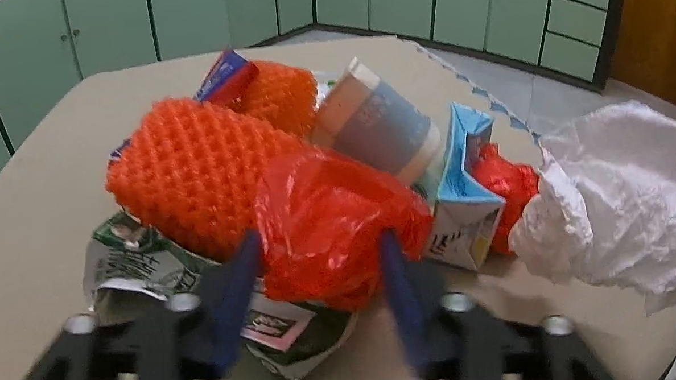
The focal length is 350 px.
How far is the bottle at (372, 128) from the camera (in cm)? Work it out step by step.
Real span ≈ 7.5 cm
Endpoints: (327, 94), (426, 168)
Span in pixels = √((426 − 327)² + (168 − 94)²) = 124 px
Distance from the camera = focal length × real span / span in pixels = 350 × 7.5 / 124 = 21.2 cm
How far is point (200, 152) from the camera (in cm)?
16.0
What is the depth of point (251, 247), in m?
0.106
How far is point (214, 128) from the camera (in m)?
0.168
